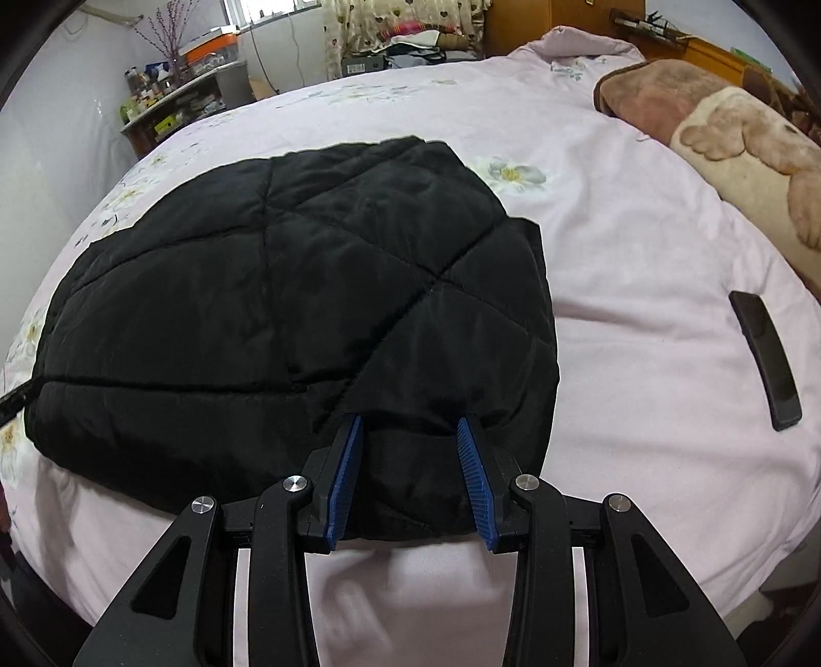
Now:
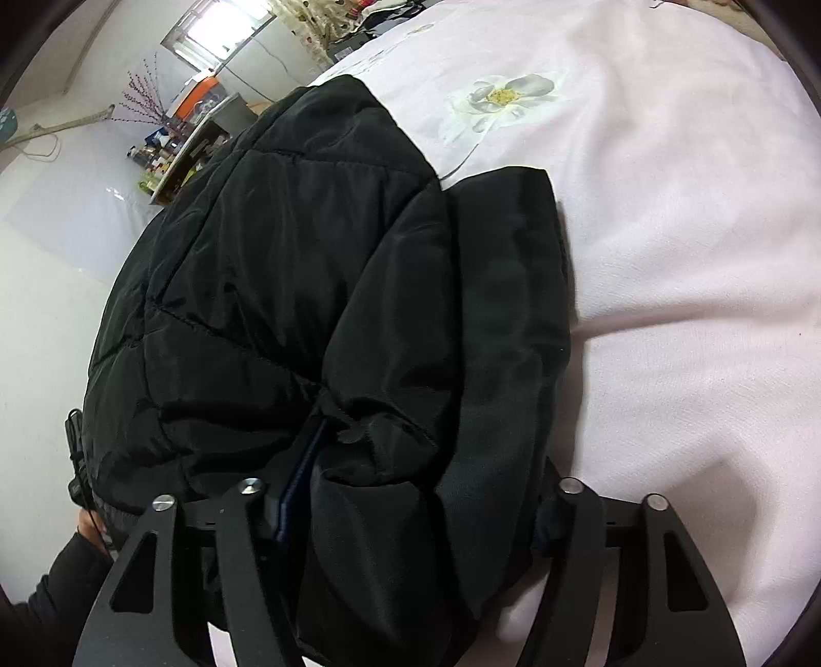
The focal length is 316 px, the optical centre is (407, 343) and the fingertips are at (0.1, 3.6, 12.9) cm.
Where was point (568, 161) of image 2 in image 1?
[547, 228]
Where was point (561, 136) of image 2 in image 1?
[545, 213]
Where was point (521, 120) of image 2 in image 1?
[521, 195]
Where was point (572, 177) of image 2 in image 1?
[548, 237]
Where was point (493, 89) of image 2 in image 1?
[505, 166]
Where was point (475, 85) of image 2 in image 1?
[493, 158]
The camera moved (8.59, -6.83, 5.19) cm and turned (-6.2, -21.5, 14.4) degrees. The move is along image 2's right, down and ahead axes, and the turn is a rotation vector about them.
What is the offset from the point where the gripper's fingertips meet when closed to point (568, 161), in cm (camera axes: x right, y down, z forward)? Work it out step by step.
In image 1: (547, 228)
Lens distortion: significant, but it mostly cancels in the depth
With the camera's turn undone = (547, 228) rotated by (6.2, 21.5, -14.4) degrees = (686, 86)
Shift in x = 686 − 568 = 118 px
Pixels from centre = 686 − 407 = 279 px
Depth = (focal length × move right − pixels from centre × move ahead) / shift = (316 × 8.59 − 279 × 5.19) / 118 = (2714.44 − 1448.01) / 118 = 1266.43 / 118 = 10.7 cm
Right of the camera ≈ 7.0 cm
Down from the camera ≈ -7.9 cm
From the fingertips = (right, down, depth) − fingertips = (7.0, -7.9, 10.7) − (0.1, 3.6, 12.9) = (6.9, -11.5, -2.2) cm
Would closing now pinch that exact spot? no
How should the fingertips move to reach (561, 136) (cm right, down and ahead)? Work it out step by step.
In image 1: (545, 213)
Lens distortion: too large to triangulate
Estimated depth ≈ 12.1 cm
Right of the camera ≈ 7.8 cm
Down from the camera ≈ -10.6 cm
From the fingertips = (right, down, depth) − fingertips = (7.8, -10.6, 12.1) − (0.1, 3.6, 12.9) = (7.7, -14.2, -0.8) cm
Would closing now pinch that exact spot? no
